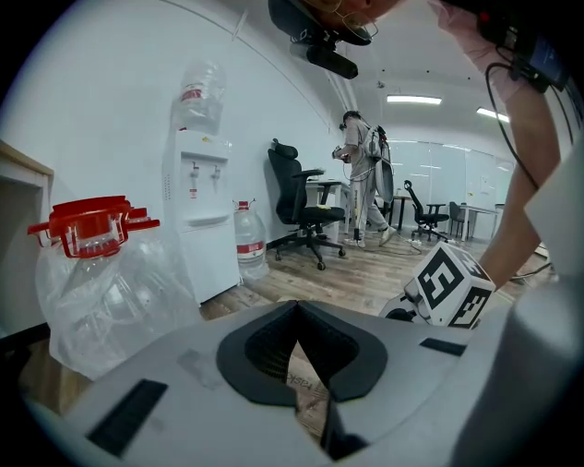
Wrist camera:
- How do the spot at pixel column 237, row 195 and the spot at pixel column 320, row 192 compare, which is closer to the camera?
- The spot at pixel column 237, row 195
